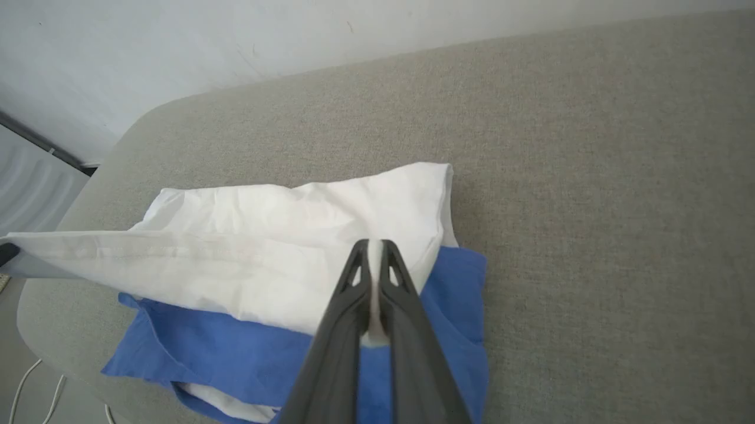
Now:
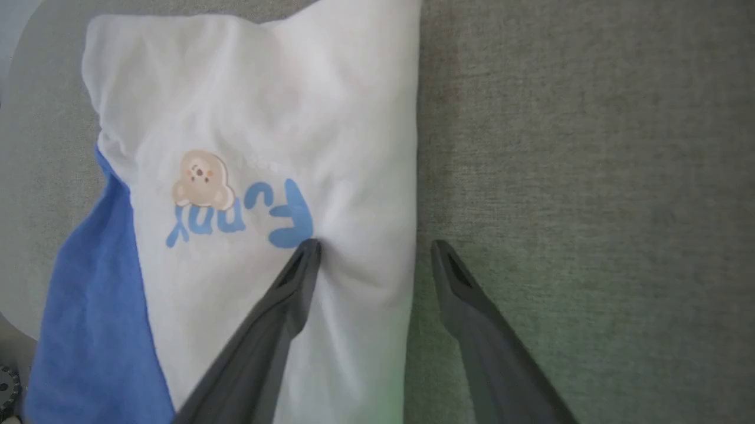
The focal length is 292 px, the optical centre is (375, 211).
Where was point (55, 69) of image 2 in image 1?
[173, 155]
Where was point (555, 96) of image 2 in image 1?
[475, 236]
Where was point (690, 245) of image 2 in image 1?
[533, 319]
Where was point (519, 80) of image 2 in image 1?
[458, 225]
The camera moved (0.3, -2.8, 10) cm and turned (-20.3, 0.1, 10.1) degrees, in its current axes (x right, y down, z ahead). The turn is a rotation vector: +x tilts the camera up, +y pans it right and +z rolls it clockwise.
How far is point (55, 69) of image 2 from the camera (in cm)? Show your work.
In image 1: (173, 155)
Lens distortion: too large to triangulate
Depth by eye ≈ 26.8 cm
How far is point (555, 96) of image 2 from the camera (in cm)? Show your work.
In image 1: (475, 236)
Lens distortion: small
Without the rotation = (475, 236) rotated by (20.3, -0.1, -10.1) degrees = (472, 112)
Parallax in x = 472 - 555 = -83 px
Pixels from centre = 472 - 375 = 97 px
Depth = (focal length · move right - pixels from centre · move ahead) / parallax = (292 · 0.3 - 97 · 10) / (-83) = (87.6 - 970) / (-83) = -882.4 / (-83) = 10.6 cm
